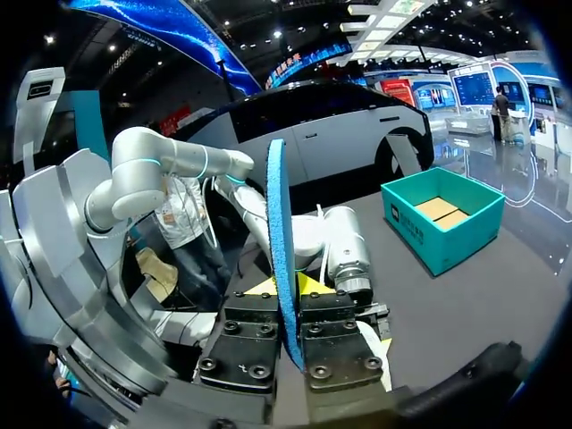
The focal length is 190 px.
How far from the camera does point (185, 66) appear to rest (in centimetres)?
362.2

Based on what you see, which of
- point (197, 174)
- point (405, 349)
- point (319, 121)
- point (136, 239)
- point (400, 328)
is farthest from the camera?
point (319, 121)

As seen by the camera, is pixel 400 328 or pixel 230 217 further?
pixel 230 217

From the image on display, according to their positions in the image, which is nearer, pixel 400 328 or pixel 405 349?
pixel 405 349

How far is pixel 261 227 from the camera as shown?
0.531 meters

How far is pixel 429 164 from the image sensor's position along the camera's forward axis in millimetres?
2456

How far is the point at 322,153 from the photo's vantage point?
8.105ft

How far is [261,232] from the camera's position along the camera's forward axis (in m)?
0.527

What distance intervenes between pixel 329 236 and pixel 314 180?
2.250 meters

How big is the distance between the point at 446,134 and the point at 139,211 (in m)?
6.970

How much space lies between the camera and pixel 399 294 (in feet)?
1.190

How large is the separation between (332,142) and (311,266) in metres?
2.167

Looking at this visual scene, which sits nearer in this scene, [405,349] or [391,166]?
[405,349]

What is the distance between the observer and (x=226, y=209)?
2794 mm

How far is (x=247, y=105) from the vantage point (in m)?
2.342

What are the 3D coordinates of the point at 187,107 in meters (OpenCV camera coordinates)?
(-2.828, -2.711, 4.142)

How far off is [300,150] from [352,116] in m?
0.866

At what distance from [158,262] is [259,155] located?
6.121ft

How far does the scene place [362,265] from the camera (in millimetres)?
360

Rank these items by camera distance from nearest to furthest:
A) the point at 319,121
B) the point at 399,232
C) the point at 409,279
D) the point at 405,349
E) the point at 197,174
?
the point at 405,349 → the point at 409,279 → the point at 197,174 → the point at 399,232 → the point at 319,121

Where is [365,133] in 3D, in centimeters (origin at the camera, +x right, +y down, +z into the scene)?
(103.3, -100.5, 234.0)

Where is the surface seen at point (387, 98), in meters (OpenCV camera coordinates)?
(1.400, -1.551, 2.151)

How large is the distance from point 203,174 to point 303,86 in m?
2.341
